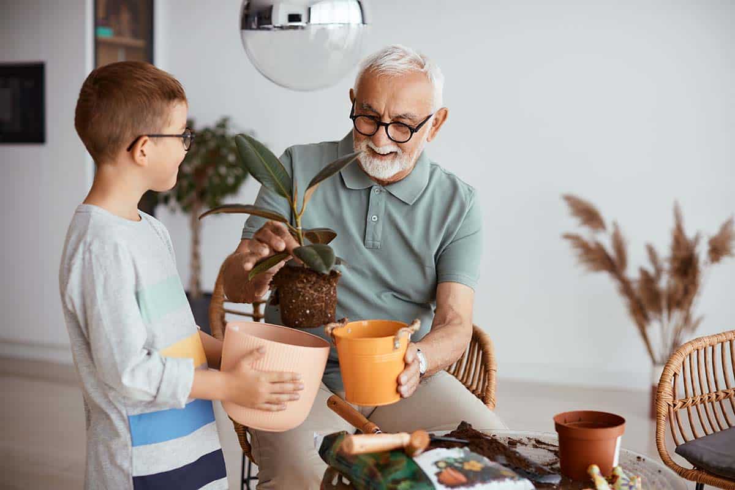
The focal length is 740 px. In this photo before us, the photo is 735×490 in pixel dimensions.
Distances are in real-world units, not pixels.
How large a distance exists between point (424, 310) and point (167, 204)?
3096mm

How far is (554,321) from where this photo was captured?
4199 millimetres

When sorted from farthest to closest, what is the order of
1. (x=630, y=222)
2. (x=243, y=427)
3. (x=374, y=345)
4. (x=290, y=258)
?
(x=630, y=222)
(x=243, y=427)
(x=290, y=258)
(x=374, y=345)

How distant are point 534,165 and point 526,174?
0.07m

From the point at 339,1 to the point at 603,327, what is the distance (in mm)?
3065

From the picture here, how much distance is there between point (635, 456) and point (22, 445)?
8.95 ft

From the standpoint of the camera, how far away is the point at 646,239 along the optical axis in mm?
4004

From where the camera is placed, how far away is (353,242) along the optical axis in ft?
6.50

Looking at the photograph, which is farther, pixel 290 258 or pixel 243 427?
pixel 243 427

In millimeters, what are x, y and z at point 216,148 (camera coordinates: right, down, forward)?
(-899, -575, 4434)

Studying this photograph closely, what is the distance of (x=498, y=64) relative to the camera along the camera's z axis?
13.6ft

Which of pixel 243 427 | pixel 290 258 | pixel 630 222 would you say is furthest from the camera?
pixel 630 222

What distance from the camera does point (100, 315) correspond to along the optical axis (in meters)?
1.21

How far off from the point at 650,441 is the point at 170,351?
2.68 metres

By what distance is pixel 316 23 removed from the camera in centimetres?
149

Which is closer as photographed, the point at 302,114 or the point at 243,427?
the point at 243,427

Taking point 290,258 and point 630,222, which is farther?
point 630,222

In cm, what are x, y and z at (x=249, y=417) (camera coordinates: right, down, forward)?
(-20, 29, 126)

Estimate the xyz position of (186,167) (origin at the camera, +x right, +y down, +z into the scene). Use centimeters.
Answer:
(-109, -47, 449)

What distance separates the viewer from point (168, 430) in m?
1.33

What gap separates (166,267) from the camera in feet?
4.58

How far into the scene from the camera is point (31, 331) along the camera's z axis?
4625mm

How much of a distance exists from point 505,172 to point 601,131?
1.83 ft
